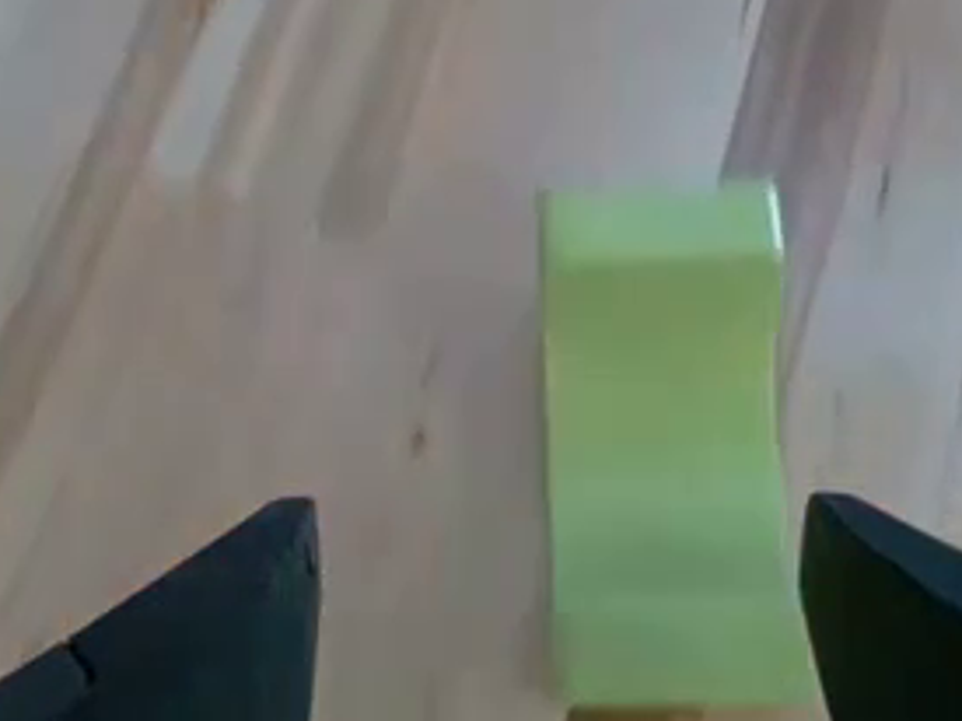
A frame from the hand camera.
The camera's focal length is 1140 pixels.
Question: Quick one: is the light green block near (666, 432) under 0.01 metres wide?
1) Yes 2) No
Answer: 2

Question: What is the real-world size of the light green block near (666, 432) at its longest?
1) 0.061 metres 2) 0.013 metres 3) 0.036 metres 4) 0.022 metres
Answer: 1

